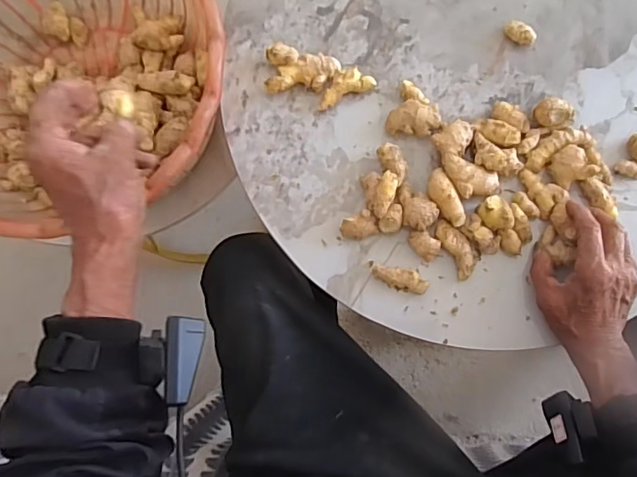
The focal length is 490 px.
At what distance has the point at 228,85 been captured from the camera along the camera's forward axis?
0.569 metres

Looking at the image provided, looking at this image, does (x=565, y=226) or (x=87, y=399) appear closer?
(x=87, y=399)

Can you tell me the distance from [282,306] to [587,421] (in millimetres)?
317

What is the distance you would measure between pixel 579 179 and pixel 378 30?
264 millimetres

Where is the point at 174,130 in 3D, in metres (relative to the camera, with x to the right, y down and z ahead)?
(-0.146, -0.109, 0.579)

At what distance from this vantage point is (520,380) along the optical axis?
2.818 ft

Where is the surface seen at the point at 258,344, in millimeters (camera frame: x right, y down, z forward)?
(-59, 112, 518)

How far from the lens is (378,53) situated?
553 mm

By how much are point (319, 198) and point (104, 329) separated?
0.800ft

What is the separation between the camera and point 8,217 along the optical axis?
0.581 metres

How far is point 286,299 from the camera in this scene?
1.744 feet

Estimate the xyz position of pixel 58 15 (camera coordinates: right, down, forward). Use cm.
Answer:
(-29.3, -25.2, 67.7)

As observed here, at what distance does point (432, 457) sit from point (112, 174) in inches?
15.14

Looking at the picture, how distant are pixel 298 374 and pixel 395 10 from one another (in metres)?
0.399

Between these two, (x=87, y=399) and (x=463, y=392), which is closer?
(x=87, y=399)

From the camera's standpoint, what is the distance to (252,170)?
552 mm

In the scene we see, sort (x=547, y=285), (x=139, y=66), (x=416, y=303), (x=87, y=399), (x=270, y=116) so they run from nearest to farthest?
(x=87, y=399)
(x=547, y=285)
(x=416, y=303)
(x=270, y=116)
(x=139, y=66)

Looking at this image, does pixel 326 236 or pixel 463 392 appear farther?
pixel 463 392

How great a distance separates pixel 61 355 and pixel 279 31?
388 millimetres

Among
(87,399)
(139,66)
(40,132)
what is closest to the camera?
(87,399)

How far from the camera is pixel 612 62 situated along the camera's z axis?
51.2cm

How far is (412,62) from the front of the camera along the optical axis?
54.5 cm

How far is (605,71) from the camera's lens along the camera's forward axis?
51.2 cm
